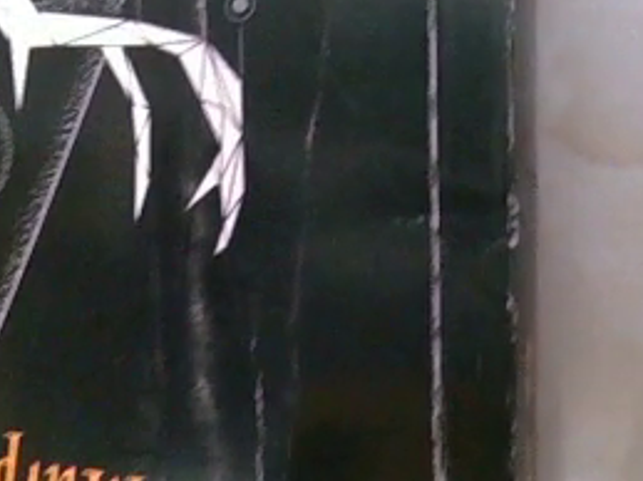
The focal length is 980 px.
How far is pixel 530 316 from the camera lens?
0.354 ft

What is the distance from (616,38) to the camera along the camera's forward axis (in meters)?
0.107

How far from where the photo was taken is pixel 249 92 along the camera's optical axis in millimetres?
109

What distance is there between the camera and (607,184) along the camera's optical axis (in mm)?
108

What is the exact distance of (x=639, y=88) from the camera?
106mm

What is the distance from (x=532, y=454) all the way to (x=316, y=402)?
2.5cm

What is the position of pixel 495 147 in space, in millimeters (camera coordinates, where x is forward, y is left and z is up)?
(99, -17, 9)

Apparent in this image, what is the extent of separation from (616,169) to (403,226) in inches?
0.97

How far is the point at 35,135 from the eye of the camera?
0.401 feet

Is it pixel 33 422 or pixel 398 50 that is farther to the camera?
pixel 33 422

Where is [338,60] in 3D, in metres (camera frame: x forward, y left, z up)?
(0.105, -0.002, 0.019)

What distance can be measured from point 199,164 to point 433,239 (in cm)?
2.9

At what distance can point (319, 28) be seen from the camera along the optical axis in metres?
0.106

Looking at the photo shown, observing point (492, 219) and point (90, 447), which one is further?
point (90, 447)

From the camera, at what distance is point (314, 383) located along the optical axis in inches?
4.24

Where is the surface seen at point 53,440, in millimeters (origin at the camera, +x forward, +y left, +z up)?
(123, 34, -26)

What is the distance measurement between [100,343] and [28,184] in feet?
0.074

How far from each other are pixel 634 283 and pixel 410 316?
25 millimetres

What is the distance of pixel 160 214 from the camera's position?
0.115 meters

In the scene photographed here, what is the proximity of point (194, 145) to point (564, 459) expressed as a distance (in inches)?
2.18
